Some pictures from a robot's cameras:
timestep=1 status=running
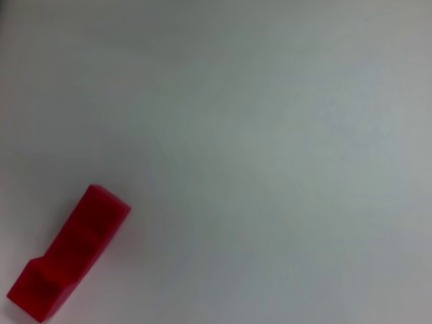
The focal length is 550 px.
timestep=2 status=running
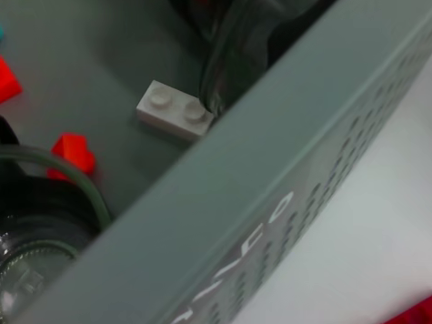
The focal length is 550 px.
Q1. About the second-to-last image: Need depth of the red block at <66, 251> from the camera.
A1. It's roughly 191mm from the lens.

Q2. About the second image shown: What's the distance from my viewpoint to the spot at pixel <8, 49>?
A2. It's about 256mm away.

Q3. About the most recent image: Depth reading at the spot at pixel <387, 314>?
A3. Around 206mm.

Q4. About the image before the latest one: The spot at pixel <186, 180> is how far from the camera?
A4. Maybe 208mm.

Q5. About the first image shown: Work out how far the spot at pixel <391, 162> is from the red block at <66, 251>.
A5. Looks like 124mm.

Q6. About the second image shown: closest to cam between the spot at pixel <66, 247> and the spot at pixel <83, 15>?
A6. The spot at pixel <66, 247> sits closer.

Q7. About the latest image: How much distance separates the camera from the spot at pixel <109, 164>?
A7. 231mm or so.

